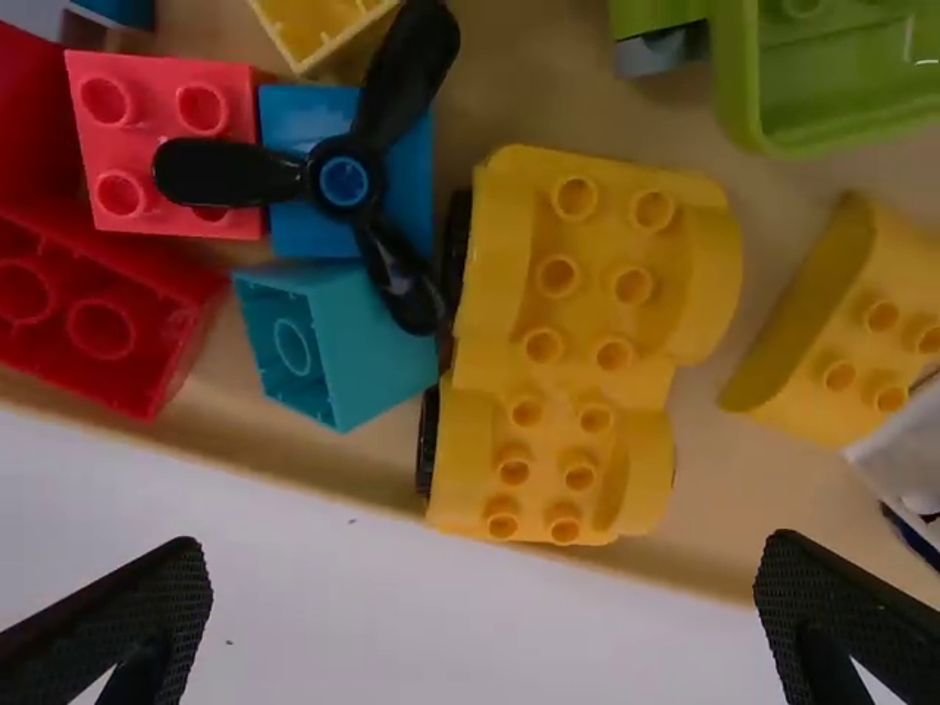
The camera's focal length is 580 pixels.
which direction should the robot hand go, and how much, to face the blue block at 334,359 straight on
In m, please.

left by 0.030 m, up by 0.022 m

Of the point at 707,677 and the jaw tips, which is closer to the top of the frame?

the jaw tips

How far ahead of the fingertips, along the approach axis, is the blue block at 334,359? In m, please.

0.033 m

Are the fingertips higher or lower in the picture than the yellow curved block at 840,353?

lower

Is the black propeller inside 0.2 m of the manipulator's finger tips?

yes

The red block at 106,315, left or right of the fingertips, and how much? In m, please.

left by 0.081 m

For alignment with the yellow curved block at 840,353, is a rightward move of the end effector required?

yes

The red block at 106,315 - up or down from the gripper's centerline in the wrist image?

up

